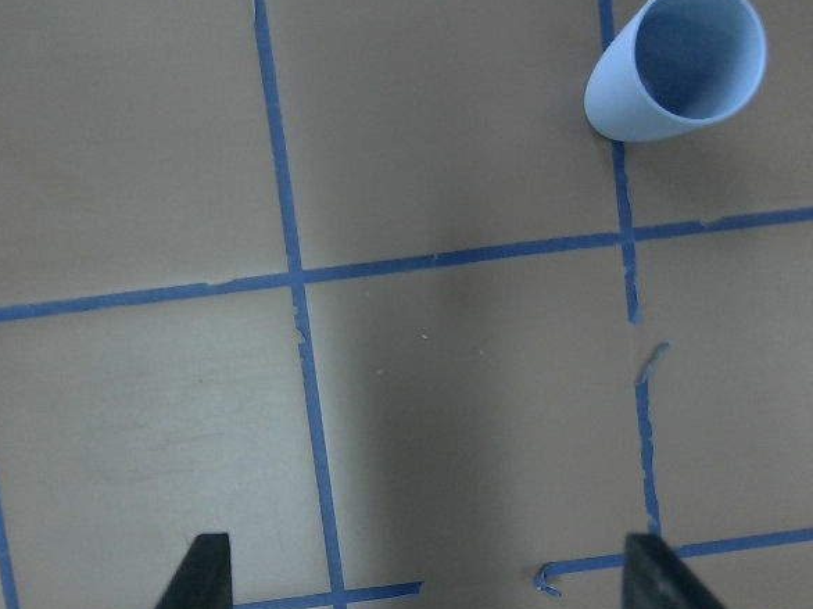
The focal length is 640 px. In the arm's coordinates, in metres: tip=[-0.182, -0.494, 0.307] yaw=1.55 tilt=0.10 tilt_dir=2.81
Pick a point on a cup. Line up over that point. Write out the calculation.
Cup: pixel (684, 65)
Going straight down, the gripper lands at: (380, 390)
Offset right in the image ≈ 0.200 m
Offset up in the image ≈ 0.215 m
Image right, in the arm's axes = (cos(yaw), sin(yaw)) = (cos(1.55), sin(1.55)) = (0.021, 1.000)
Image up, in the arm's axes = (-sin(yaw), cos(yaw)) = (-1.000, 0.021)
Move = offset right · image right + offset up · image up = 0.200 · (0.021, 1.000) + 0.215 · (-1.000, 0.021) = (-0.211, 0.205) m
Goal = tip + move = (-0.182, -0.494) + (-0.211, 0.205) = (-0.393, -0.289) m
Distance to move = √((-0.211)² + 0.205²) = 0.294 m
Lined up to begin with (within 0.02 m)? 0.294 ≥ 0.02, so no
